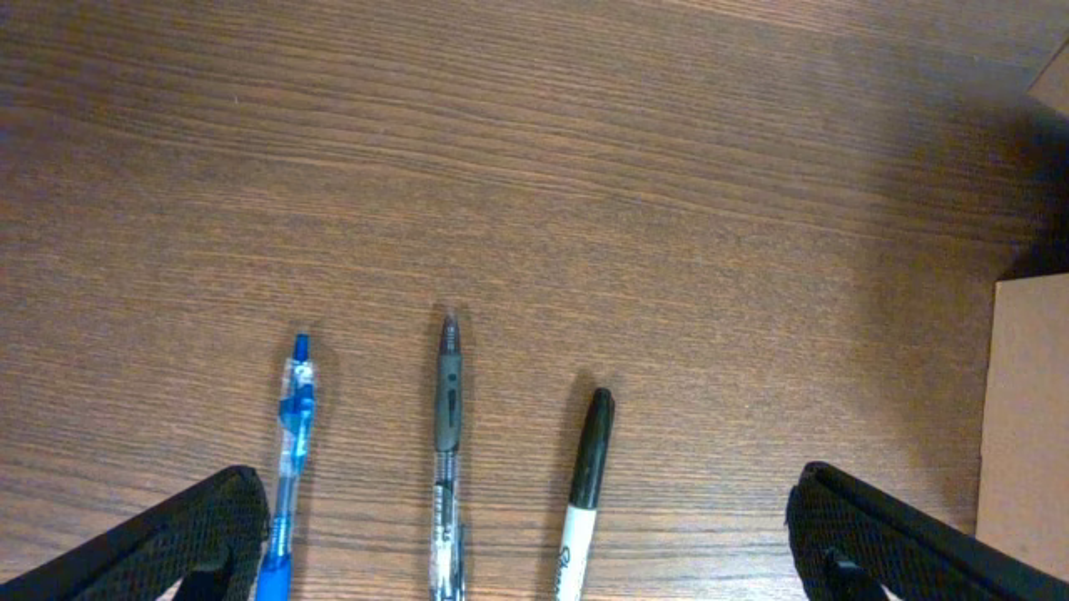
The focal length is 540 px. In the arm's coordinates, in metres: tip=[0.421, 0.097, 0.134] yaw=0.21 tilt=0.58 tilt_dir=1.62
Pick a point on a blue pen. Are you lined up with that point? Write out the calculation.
Blue pen: at (298, 381)
Where the gripper would land: (497, 416)
Offset right in the image ≈ -0.084 m
Offset up in the image ≈ 0.014 m
Image right, in the arm's axes = (cos(yaw), sin(yaw)) = (cos(0.21), sin(0.21)) = (0.978, 0.208)
Image up, in the arm's axes = (-sin(yaw), cos(yaw)) = (-0.208, 0.978)
Move = offset right · image right + offset up · image up = -0.084 · (0.978, 0.208) + 0.014 · (-0.208, 0.978) = (-0.085, -0.004) m
New position = tip + move = (0.421, 0.097) + (-0.085, -0.004) = (0.336, 0.093) m
Length of the move = √((-0.085)² + (-0.004)²) = 0.085 m
Lined up (within 0.02 m)? 0.085 ≥ 0.02, so no
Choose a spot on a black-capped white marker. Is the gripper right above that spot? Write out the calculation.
Black-capped white marker: at (577, 541)
Where the gripper would land: (497, 416)
Offset right in the image ≈ 0.034 m
Offset up in the image ≈ -0.051 m
Image right, in the arm's axes = (cos(yaw), sin(yaw)) = (cos(0.21), sin(0.21)) = (0.978, 0.208)
Image up, in the arm's axes = (-sin(yaw), cos(yaw)) = (-0.208, 0.978)
Move = offset right · image right + offset up · image up = 0.034 · (0.978, 0.208) + (-0.051) · (-0.208, 0.978) = (0.044, -0.043) m
New position = tip + move = (0.421, 0.097) + (0.044, -0.043) = (0.465, 0.054) m
Length of the move = √(0.044² + (-0.043)²) = 0.062 m
Lined up (within 0.02 m)? 0.062 ≥ 0.02, so no
